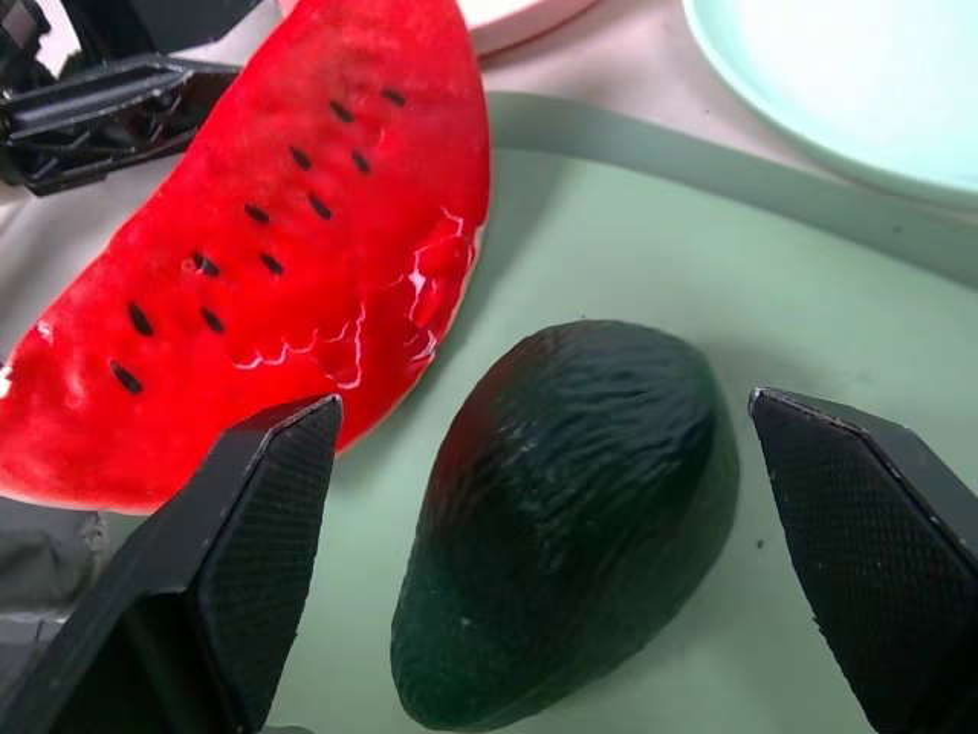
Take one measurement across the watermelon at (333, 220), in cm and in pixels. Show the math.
Actual size ≈ 15.2 cm
Endpoints: (97, 509), (473, 50)
Size in pixels = √((473 - 97)² + (509 - 50)²) = 593 px
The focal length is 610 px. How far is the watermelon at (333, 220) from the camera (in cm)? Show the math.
Depth = focal length · actual size / size in pixels = 610 · 15.2 / 593 = 15.6 cm
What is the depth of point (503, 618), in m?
0.10
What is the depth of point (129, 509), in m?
0.14
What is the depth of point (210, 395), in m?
0.15
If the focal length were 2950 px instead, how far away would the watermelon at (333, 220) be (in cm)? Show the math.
Depth = focal length · actual size / size in pixels = 2950 · 15.2 / 593 = 75.6 cm
